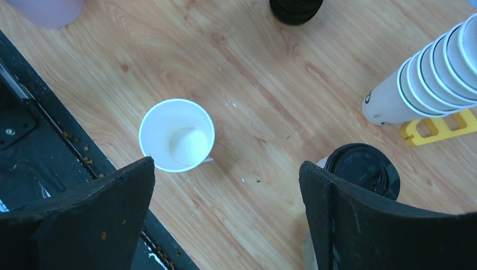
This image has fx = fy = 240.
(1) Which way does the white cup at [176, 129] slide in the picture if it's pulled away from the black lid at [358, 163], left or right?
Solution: Left
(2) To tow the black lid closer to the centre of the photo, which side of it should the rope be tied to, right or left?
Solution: Left
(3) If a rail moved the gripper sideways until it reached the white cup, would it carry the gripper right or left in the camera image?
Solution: Left
